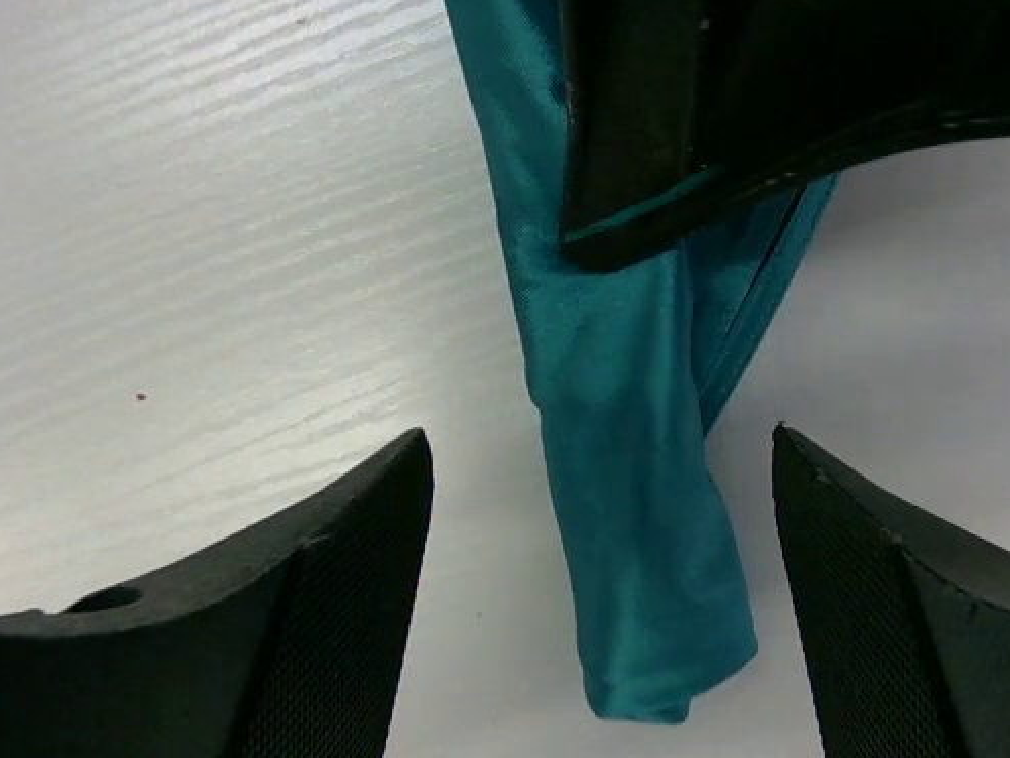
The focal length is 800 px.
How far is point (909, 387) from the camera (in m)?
0.202
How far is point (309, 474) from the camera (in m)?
0.195
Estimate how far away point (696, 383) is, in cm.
19.0
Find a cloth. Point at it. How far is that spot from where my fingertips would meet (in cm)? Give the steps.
Where the fingertips would meet: pixel (597, 448), depth ≈ 14.9 cm
Cloth: pixel (641, 350), depth ≈ 17.5 cm
Forward = object depth - fingertip depth = 17.5 - 14.9 = 2.6 cm
Right of the fingertips ≈ 0.9 cm
Down from the fingertips ≈ -1.8 cm
Total distance = sqrt(forward^2 + right^2 + down^2) = sqrt(2.6^2 + 0.9^2 + (-1.8)^2) = 3.3 cm
